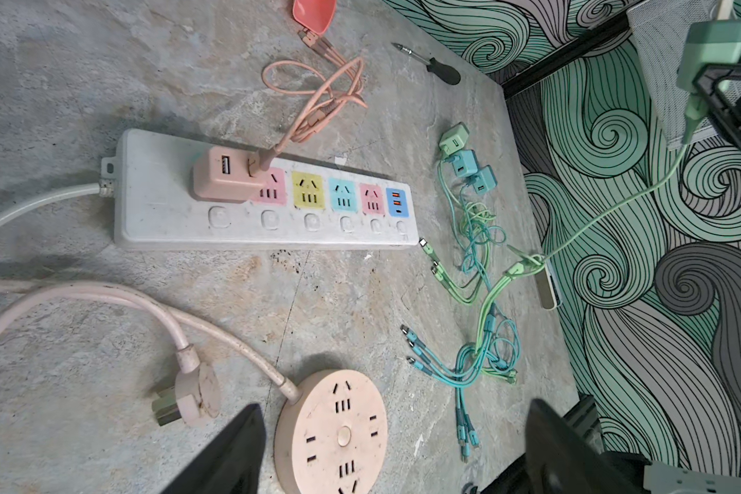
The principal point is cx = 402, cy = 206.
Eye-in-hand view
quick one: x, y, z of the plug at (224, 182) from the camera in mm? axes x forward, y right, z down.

(238, -118, -23)

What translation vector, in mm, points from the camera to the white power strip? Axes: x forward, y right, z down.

(343, -76, -11)

